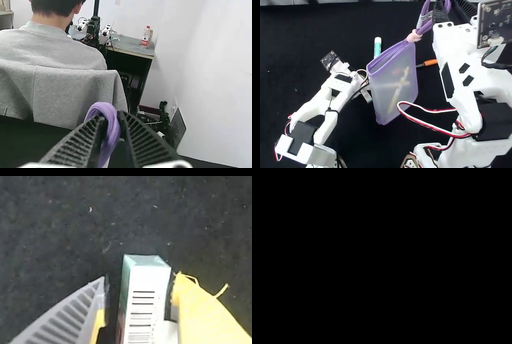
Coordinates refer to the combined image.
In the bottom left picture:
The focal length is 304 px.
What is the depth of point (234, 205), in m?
0.14
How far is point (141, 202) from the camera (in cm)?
13.1
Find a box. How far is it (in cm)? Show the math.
Location: (140, 323)
Opposite edges: (117, 321), (162, 325)
Size in pixels = sqrt((162 - 117)^2 + (325 - 321)^2) = 45 px
Real size ≈ 1.8 cm
Depth = focal length * real size / size in pixels = 304 * 1.8 / 45 = 12.2 cm
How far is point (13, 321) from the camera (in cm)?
12.3
